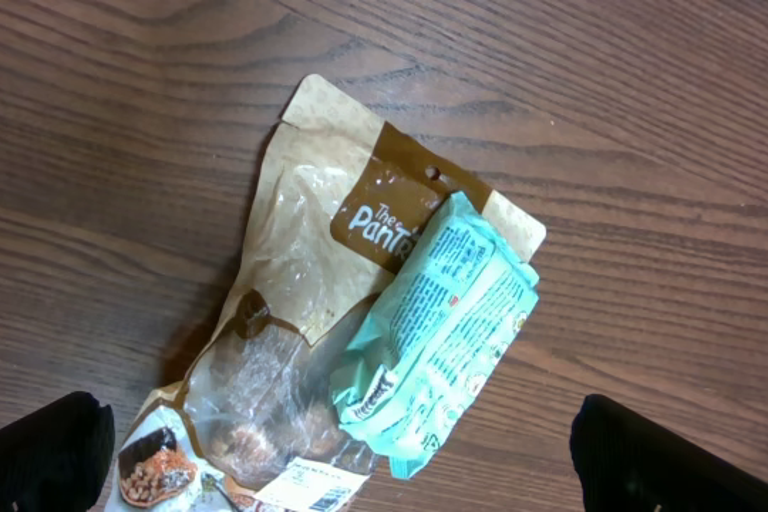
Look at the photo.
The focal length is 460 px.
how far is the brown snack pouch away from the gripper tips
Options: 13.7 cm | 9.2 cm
13.7 cm
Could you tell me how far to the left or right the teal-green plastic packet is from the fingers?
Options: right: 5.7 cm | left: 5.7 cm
right: 5.7 cm
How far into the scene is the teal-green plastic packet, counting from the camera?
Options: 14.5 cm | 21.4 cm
21.4 cm
